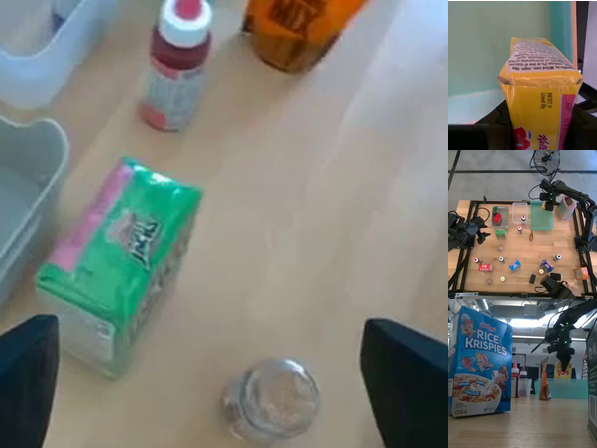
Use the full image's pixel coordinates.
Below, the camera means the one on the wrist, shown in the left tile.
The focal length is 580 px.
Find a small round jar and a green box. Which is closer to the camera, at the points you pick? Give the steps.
Small round jar: pixel (273, 397), depth ≈ 28.4 cm
Green box: pixel (122, 263), depth ≈ 22.8 cm
Compare the depths: 22.8 < 28.4
Closer: green box
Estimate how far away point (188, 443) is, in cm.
32.7
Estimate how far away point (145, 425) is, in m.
0.328
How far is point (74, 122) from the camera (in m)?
0.394
